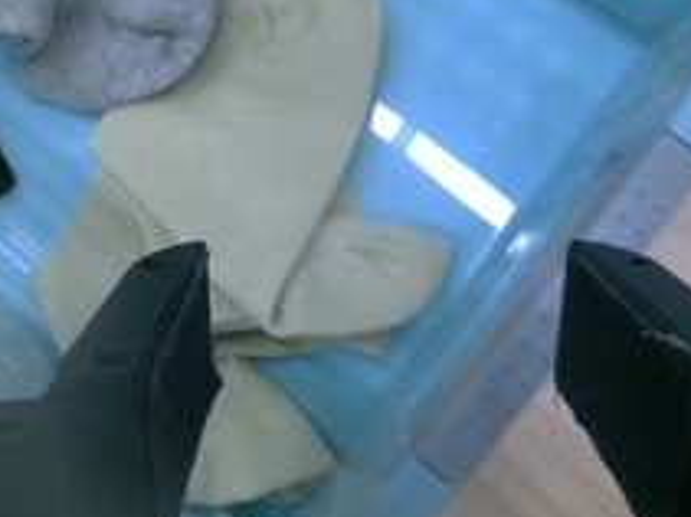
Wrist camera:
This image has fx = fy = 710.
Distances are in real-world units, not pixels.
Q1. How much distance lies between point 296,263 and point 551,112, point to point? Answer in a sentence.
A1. Point 551,112 lies at a distance from point 296,263 of about 91 millimeters.

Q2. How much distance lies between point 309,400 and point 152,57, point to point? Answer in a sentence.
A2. Point 152,57 lies at a distance from point 309,400 of about 116 millimeters.

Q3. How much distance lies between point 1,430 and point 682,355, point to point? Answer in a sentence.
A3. Point 682,355 lies at a distance from point 1,430 of about 67 millimeters.

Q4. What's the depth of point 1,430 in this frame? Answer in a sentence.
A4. Measured from the camera, point 1,430 is 65 millimeters away.

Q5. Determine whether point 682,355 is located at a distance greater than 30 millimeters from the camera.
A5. yep

